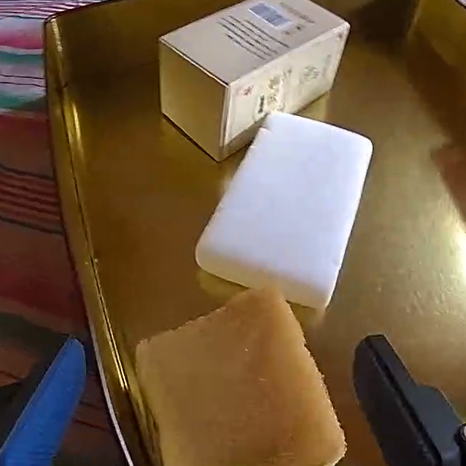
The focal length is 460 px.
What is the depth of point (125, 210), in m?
0.216
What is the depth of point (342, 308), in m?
0.192
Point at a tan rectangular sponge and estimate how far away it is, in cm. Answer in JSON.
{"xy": [240, 422], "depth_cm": 12.8}
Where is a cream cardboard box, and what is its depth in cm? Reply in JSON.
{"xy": [254, 68], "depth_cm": 20.4}
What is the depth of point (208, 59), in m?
0.204
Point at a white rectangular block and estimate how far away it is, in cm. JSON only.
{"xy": [288, 209], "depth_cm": 19.5}
